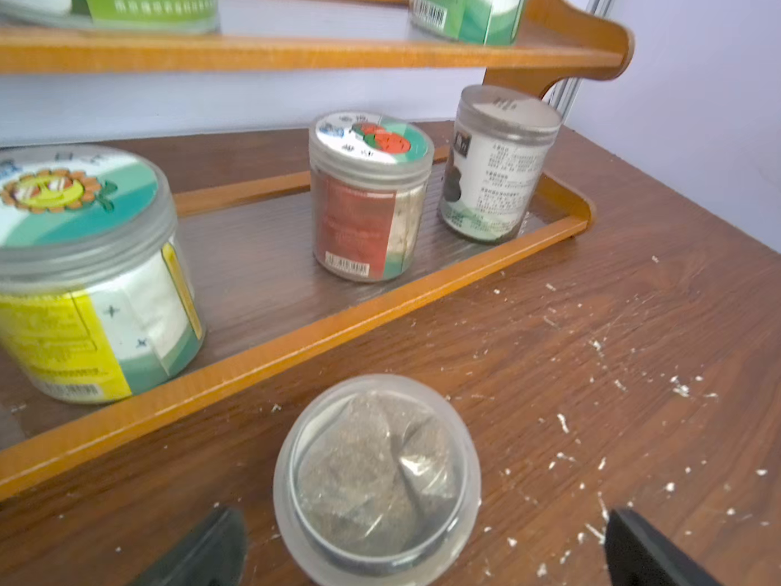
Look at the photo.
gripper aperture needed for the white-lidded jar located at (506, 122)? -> 8 cm
